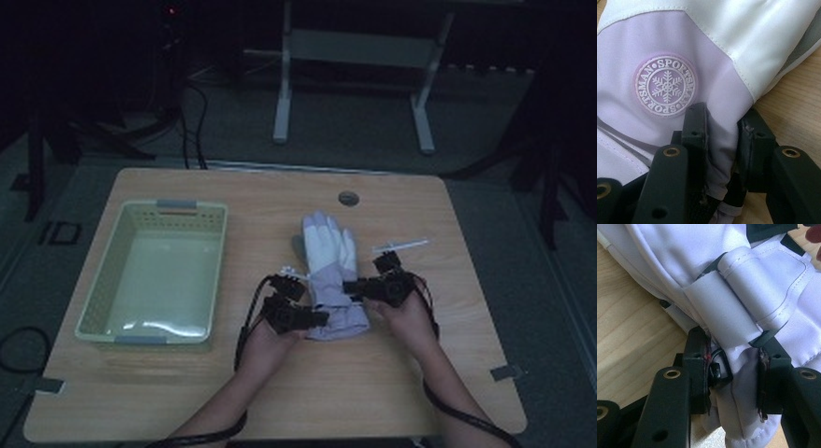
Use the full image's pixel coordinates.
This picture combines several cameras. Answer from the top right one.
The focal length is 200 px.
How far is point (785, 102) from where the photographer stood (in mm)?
131

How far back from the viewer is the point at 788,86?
0.442ft

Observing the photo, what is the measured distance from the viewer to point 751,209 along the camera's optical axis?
0.345 feet

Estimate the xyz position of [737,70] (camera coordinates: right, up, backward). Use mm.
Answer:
(12, 18, -88)

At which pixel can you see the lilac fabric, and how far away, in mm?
(721, 156), 94 mm

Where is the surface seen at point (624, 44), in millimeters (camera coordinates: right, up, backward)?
(-36, 29, -85)

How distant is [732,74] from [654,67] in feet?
0.112

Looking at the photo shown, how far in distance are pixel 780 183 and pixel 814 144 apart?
6.3 centimetres

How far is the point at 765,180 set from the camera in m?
0.081

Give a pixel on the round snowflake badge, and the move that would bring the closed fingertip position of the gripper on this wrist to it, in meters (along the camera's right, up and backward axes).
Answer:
[664,86], offset (-0.023, 0.018, 0.022)

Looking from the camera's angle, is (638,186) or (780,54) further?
(780,54)

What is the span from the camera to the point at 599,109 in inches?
3.75

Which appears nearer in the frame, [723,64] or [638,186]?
[638,186]

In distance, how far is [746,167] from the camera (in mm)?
81

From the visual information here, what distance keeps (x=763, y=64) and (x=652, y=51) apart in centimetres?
4.8

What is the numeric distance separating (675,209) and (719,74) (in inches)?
2.41

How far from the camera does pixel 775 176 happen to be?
7.2cm

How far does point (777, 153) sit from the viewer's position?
0.072 meters
